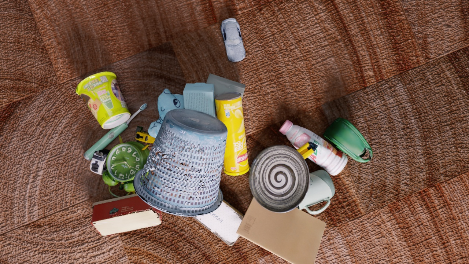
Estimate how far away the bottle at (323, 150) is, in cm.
92.6
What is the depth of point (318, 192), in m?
0.863
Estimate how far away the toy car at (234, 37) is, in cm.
95.2
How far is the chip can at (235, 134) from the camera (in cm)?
88.2
